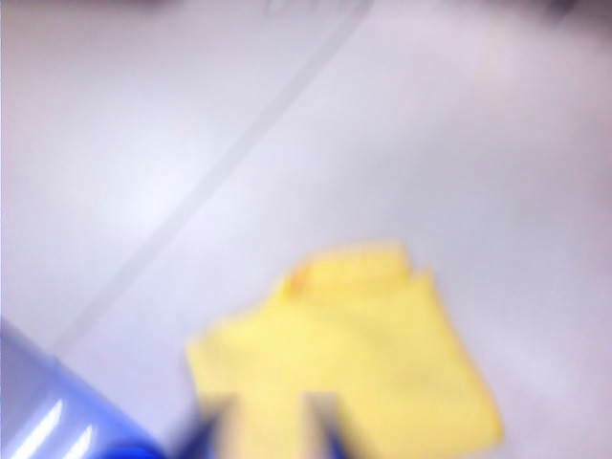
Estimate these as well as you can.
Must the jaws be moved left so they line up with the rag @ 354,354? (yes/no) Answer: no
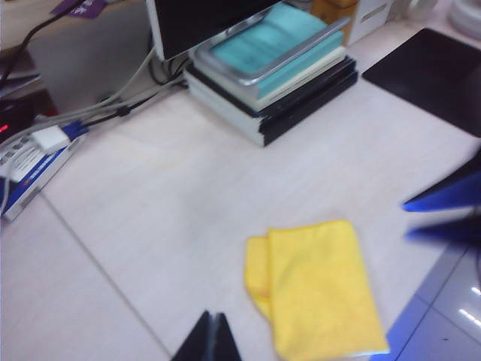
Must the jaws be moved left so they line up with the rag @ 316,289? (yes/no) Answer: no
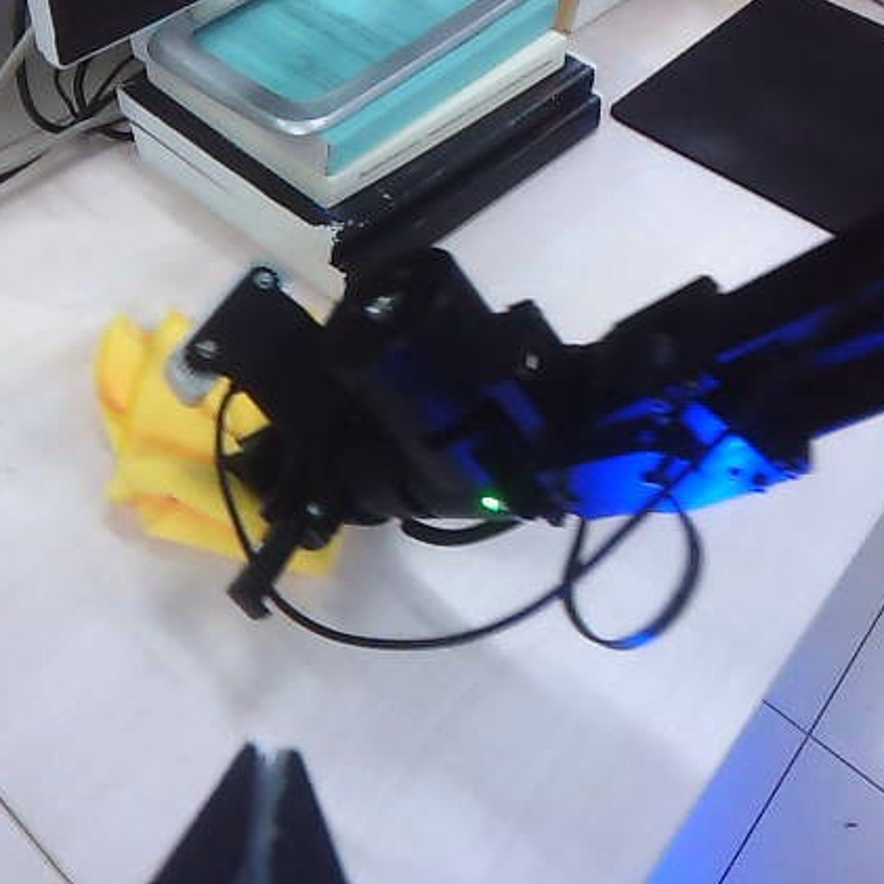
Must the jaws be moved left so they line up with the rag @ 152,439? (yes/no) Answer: yes
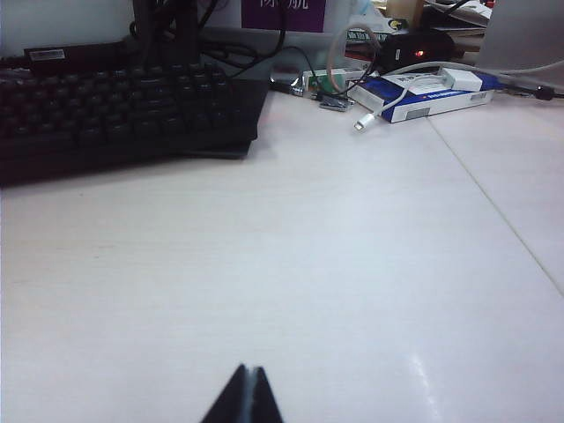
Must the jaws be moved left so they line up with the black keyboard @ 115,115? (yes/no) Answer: yes
